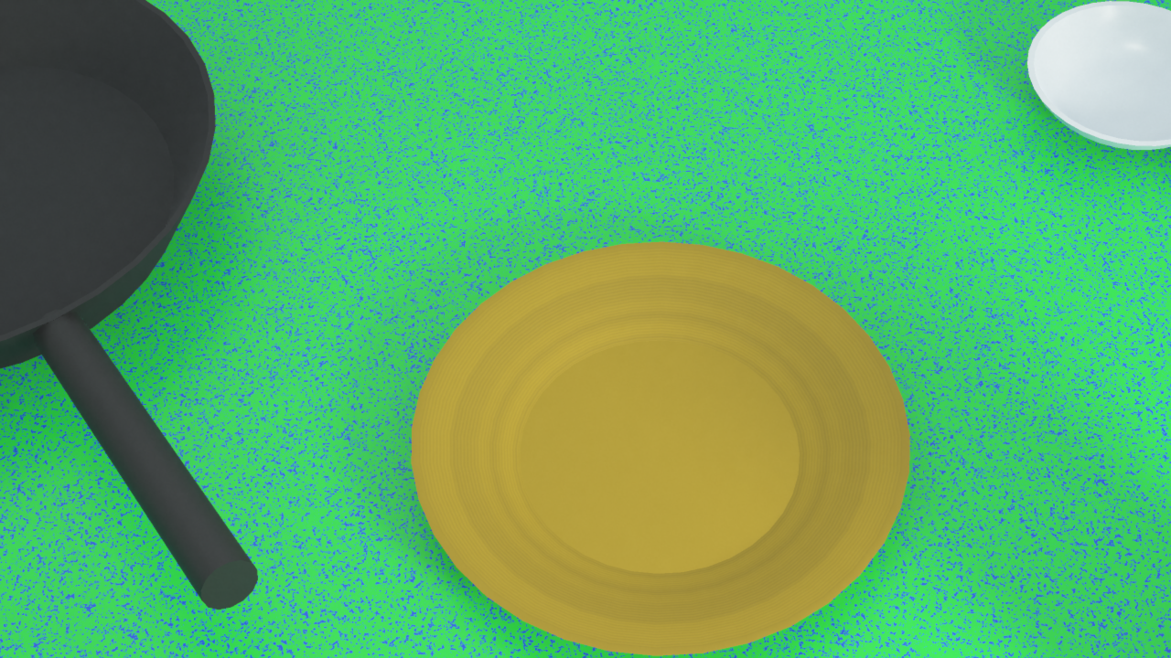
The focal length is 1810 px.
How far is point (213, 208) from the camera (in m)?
0.836
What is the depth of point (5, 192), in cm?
84.0
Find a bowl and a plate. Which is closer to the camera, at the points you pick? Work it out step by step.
Bowl: at (1108, 72), depth ≈ 86.8 cm
Plate: at (660, 449), depth ≈ 74.3 cm
Depths: 74.3 < 86.8
Answer: plate
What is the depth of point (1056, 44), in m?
0.866
